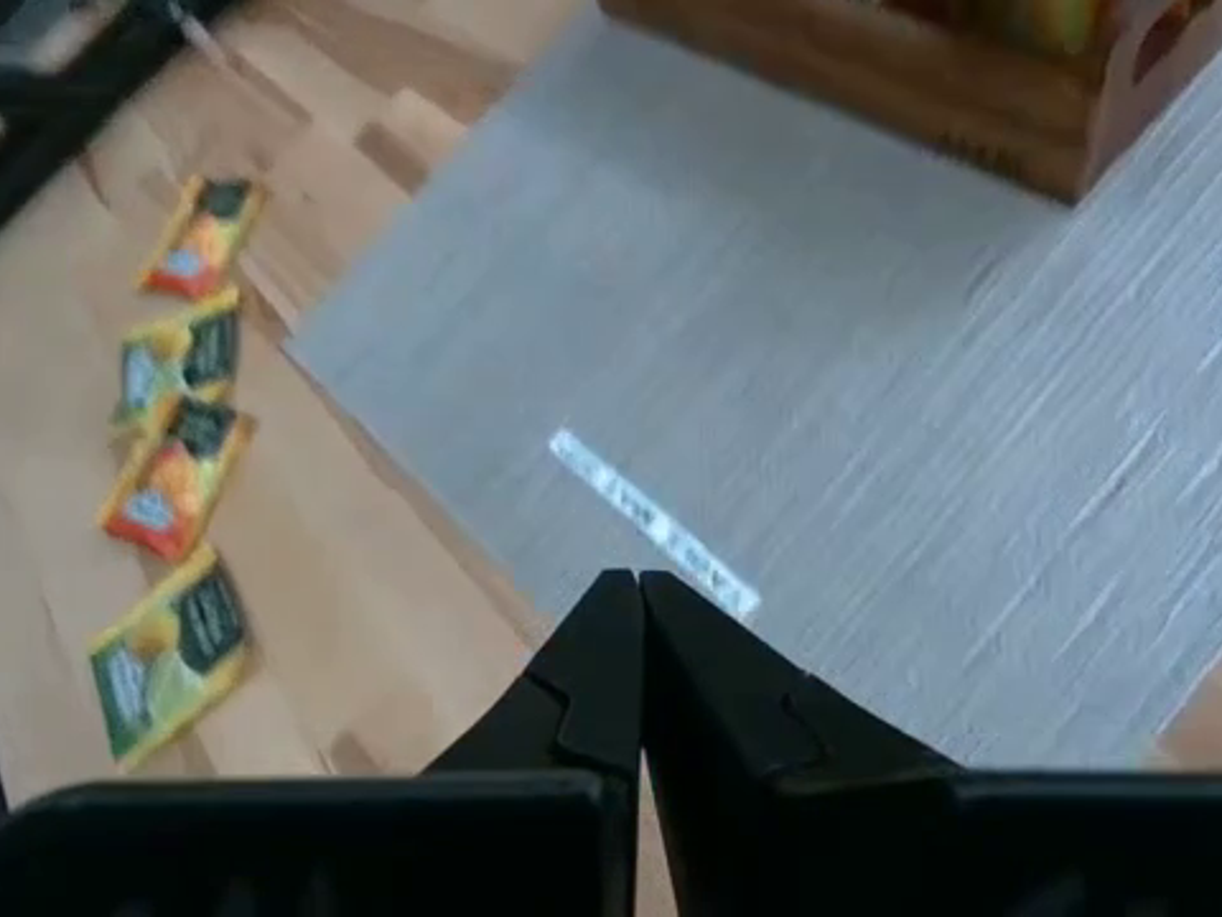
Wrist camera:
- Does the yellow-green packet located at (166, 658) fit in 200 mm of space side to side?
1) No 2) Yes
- 2) Yes
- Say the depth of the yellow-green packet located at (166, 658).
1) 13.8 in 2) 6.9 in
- 1) 13.8 in
